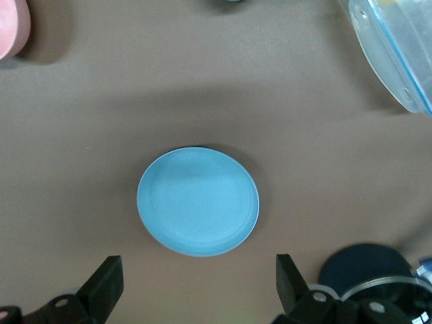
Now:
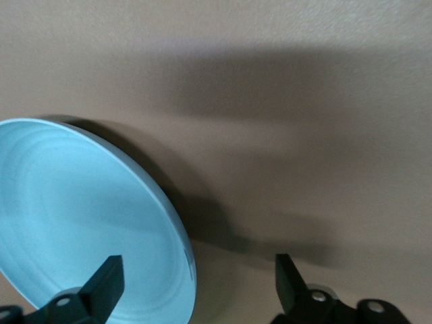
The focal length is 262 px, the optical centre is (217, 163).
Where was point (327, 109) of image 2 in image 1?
[293, 123]
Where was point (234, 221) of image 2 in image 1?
[267, 172]
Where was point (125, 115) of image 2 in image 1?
[217, 140]
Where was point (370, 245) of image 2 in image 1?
[318, 166]
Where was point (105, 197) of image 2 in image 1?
[208, 178]
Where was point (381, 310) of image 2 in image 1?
on the gripper
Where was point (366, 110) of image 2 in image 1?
[305, 121]
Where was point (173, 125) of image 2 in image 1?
[238, 140]
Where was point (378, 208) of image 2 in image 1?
[316, 152]
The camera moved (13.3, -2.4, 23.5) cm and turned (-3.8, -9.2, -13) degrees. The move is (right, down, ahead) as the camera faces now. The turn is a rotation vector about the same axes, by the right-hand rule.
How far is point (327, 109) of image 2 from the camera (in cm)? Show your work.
Match in image 1: (293, 123)
Lens distortion: small
Without the rotation = (293, 123) rotated by (3.8, 9.2, 13) degrees = (352, 127)
Shift in x = 352 - 327 = 25 px
Pixels from centre = 352 - 217 = 135 px
Depth = (focal length * move right - pixels from centre * move ahead) / shift = (262 * 13.3 - 135 * 23.5) / 25 = (3484.6 - 3172.5) / 25 = 312.1 / 25 = 12.5 cm
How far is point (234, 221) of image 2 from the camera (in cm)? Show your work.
Match in image 1: (267, 172)
Lens distortion: small
Without the rotation = (267, 172) rotated by (3.8, 9.2, 13) degrees = (310, 171)
Shift in x = 310 - 234 = 76 px
Pixels from centre = 310 - 217 = 93 px
Depth = (focal length * move right - pixels from centre * move ahead) / shift = (262 * 13.3 - 93 * 23.5) / 76 = (3484.6 - 2185.5) / 76 = 1299.1 / 76 = 17.1 cm
